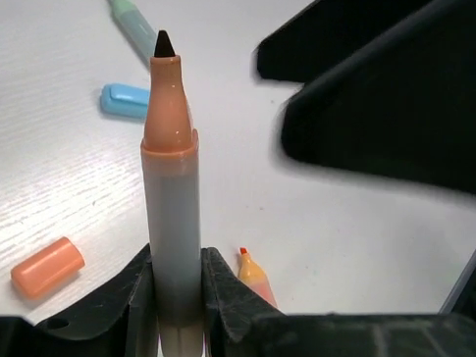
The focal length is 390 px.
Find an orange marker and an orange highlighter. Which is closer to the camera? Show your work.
Orange marker: at (44, 270), depth ≈ 23.1 cm
Orange highlighter: at (251, 275), depth ≈ 30.0 cm
Compare the depths: 23.1 < 30.0
Closer to the camera: orange marker
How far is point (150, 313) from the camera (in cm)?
8.2
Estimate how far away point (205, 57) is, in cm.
38.7
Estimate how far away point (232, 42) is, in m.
0.413
